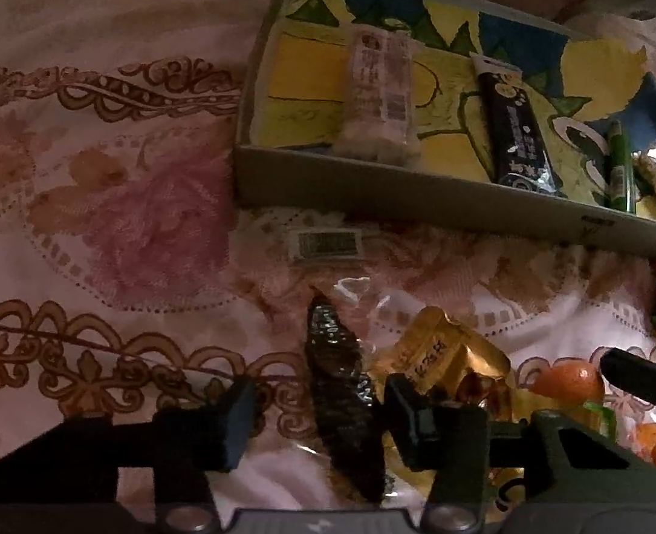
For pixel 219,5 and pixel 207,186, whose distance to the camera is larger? Pixel 219,5
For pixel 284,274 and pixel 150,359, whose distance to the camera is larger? Pixel 284,274
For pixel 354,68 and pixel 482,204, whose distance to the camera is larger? Pixel 354,68
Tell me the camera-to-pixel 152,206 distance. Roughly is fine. Approximately 20 centimeters
